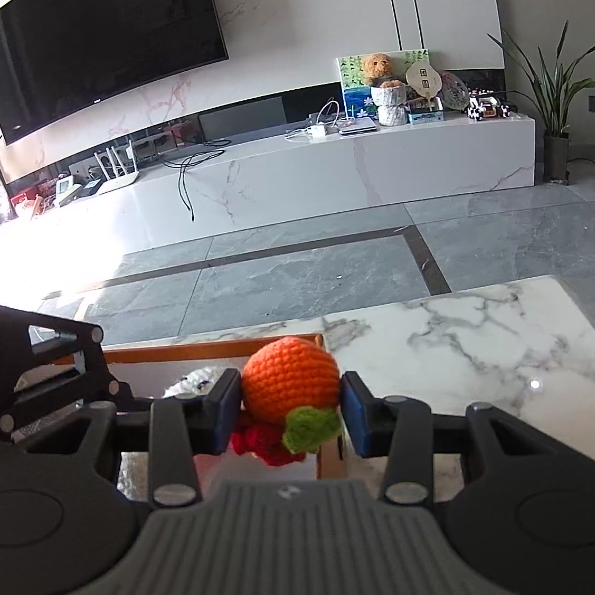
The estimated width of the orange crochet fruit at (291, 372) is 30 millimetres.
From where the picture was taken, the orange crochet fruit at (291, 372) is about 115 millimetres away.
